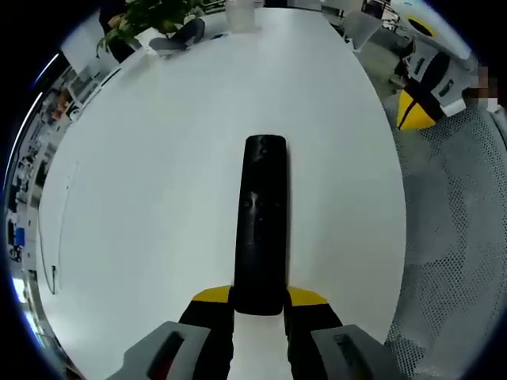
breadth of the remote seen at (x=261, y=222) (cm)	4
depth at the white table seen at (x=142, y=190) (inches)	6
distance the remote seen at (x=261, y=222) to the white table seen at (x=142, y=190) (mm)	141
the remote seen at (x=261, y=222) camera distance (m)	0.12
